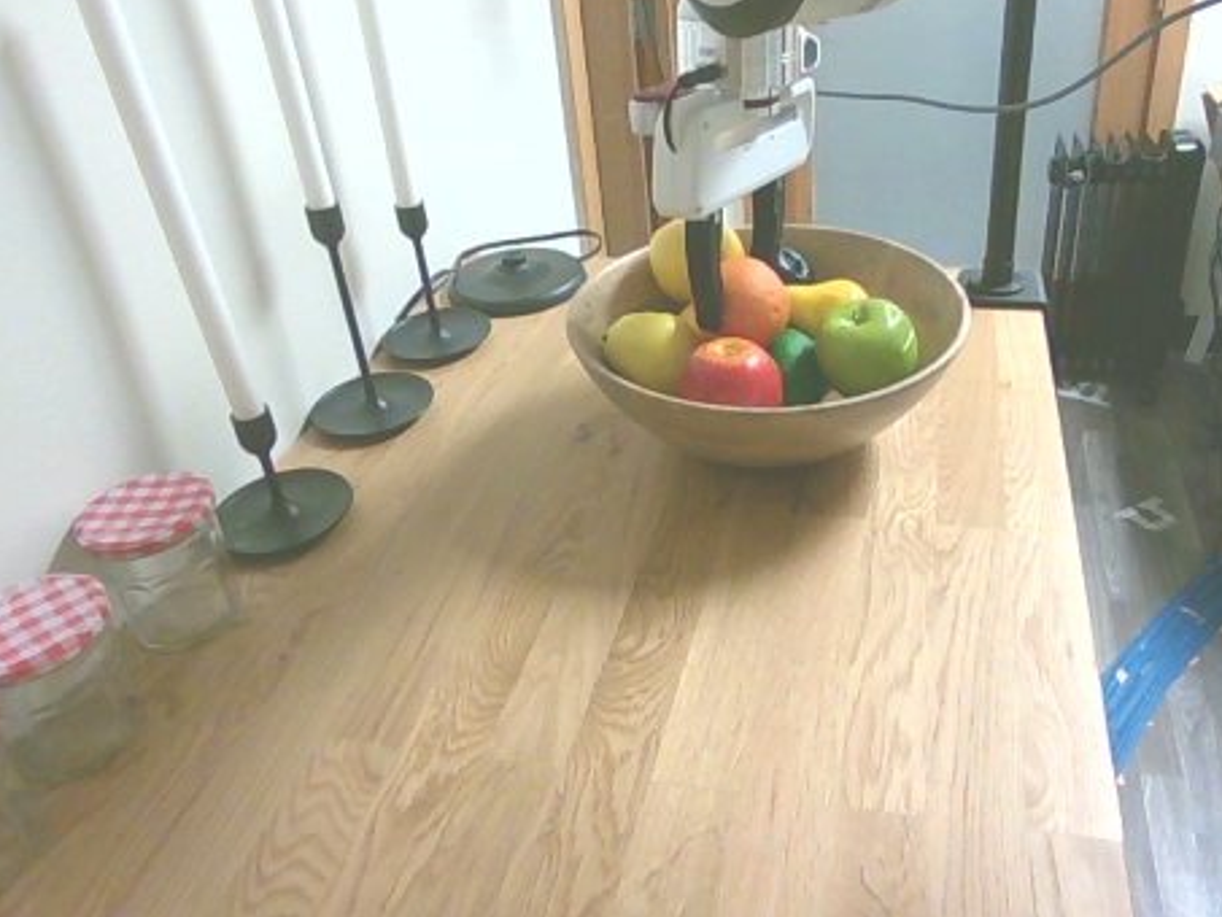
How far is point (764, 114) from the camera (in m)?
0.787
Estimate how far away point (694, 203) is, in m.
0.714
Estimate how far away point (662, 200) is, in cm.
72.3
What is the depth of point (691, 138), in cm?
70.0
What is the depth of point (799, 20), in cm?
62.4
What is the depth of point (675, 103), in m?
0.696
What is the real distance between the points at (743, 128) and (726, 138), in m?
0.025
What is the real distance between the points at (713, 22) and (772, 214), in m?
0.242
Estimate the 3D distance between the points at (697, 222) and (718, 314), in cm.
7.7
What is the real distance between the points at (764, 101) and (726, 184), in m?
0.067
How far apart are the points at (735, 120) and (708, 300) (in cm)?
13.5
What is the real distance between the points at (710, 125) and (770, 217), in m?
0.150
